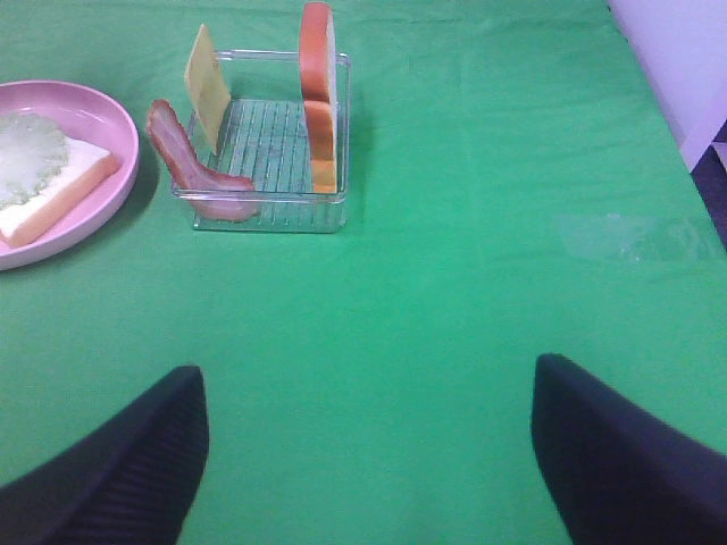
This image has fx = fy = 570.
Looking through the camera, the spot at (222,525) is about 323 millimetres away.
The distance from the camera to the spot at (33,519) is 66 millimetres.
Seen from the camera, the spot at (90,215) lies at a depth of 423 millimetres.
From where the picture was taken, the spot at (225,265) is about 436 millimetres away.
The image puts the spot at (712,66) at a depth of 518 millimetres.
